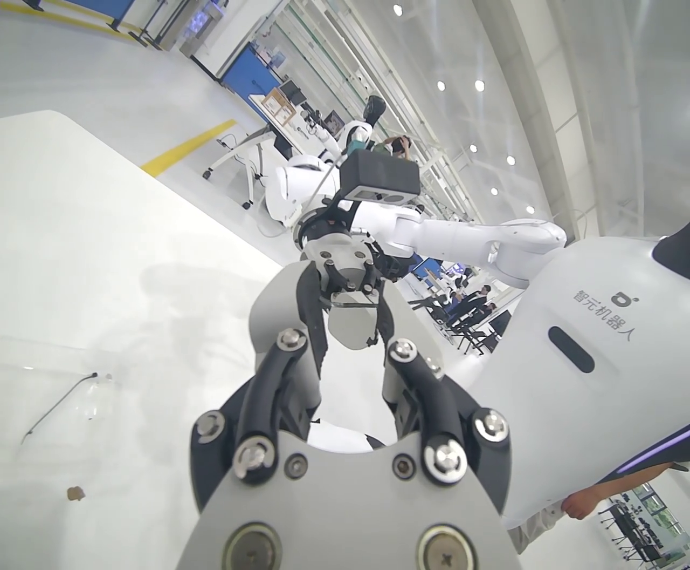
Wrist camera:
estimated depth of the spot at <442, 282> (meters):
5.18
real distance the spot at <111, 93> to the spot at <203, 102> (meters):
1.80
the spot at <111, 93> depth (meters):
1.80
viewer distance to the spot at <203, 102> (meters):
3.30
